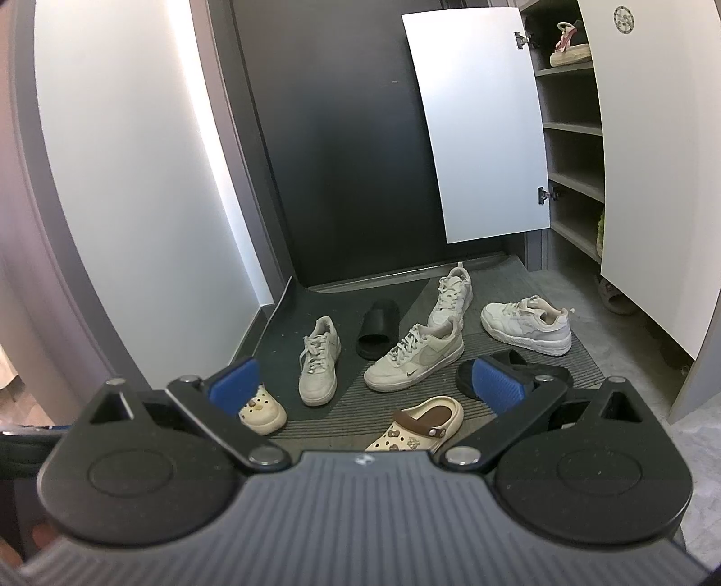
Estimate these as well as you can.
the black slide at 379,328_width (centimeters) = 11.8
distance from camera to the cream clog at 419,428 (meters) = 0.595
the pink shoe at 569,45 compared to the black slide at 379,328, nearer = pink shoe
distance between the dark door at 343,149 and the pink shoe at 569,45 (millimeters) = 860
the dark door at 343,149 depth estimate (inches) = 46.4
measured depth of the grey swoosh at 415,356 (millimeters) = 806
